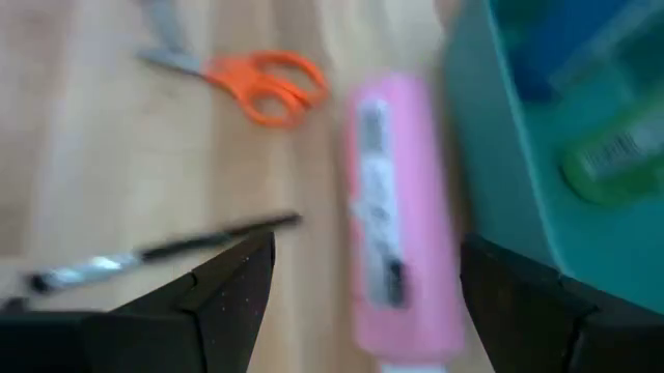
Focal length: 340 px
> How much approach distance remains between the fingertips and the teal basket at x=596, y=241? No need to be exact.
9 cm
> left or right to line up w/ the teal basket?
right
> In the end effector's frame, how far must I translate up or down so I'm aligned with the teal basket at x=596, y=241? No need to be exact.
down 5 cm
